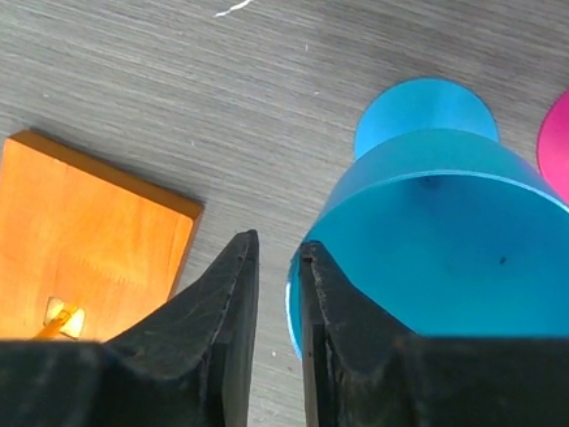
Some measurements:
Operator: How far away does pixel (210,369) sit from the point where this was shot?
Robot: 6.7 centimeters.
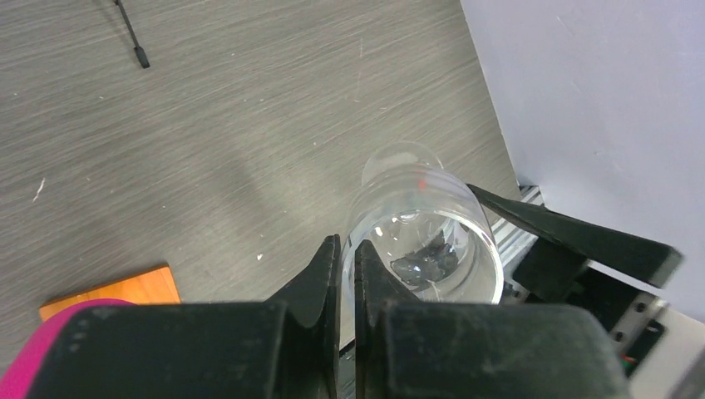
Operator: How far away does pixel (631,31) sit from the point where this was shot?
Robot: 49.6 centimeters.
